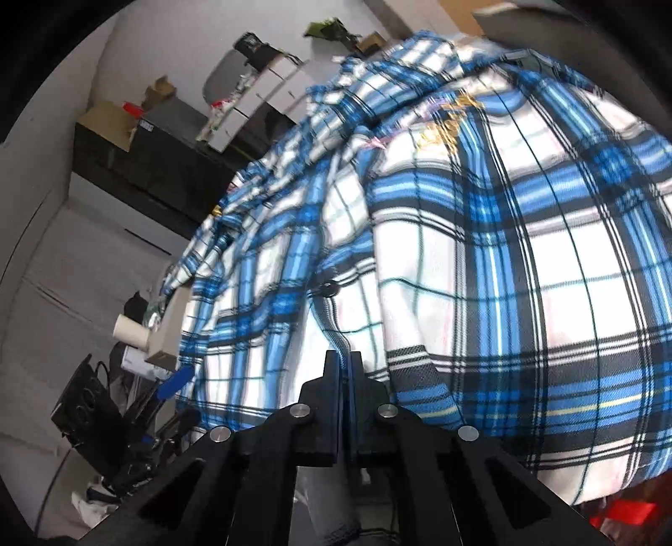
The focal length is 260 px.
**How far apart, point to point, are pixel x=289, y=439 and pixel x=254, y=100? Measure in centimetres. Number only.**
190.0

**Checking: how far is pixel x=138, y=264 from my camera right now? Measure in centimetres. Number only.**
248.1

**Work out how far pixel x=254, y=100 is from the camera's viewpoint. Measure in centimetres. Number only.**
131.5

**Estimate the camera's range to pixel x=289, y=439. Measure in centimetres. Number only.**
6.7

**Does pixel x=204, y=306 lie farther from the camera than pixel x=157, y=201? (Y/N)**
N

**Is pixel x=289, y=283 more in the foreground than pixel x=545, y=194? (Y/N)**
N

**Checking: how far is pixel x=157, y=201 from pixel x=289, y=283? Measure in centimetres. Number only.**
279.0

